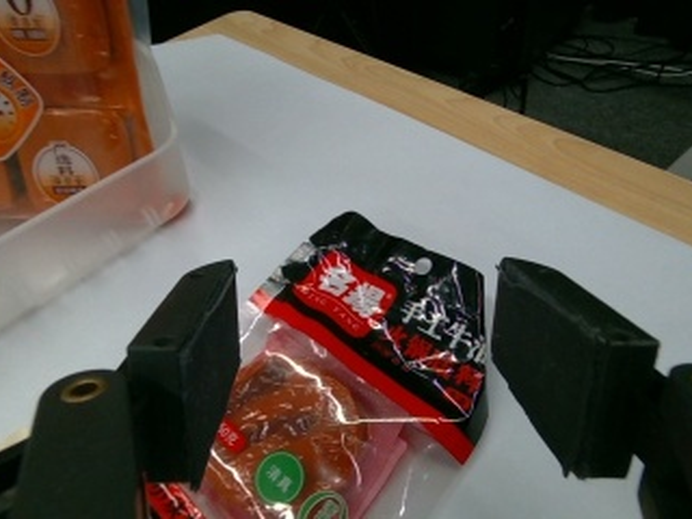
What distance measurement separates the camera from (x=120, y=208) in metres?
0.245

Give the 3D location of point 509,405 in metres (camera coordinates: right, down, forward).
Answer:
(0.065, 0.059, 0.191)

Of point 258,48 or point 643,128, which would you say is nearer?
point 258,48

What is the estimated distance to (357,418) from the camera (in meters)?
0.172

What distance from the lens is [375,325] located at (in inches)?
7.87

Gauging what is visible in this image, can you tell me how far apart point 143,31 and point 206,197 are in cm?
10.0

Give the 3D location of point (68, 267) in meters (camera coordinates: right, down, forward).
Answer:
(-0.148, 0.004, 0.242)

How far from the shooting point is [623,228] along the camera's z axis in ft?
0.809

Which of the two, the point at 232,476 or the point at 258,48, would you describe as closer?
the point at 232,476

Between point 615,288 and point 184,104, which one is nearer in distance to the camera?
point 615,288

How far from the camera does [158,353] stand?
6.6 centimetres

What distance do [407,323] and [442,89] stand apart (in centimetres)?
25.4

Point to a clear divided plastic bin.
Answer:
(31, 260)

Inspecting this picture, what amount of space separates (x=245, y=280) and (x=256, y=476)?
0.362 ft

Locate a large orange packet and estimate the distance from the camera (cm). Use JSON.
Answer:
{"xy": [7, 98], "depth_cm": 23.1}

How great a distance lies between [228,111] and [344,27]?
120.2 cm

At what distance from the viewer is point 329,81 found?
40.9 centimetres

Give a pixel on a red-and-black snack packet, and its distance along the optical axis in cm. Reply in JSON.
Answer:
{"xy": [377, 314], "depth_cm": 20.3}

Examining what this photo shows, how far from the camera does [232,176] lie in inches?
12.06

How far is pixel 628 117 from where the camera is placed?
1466mm
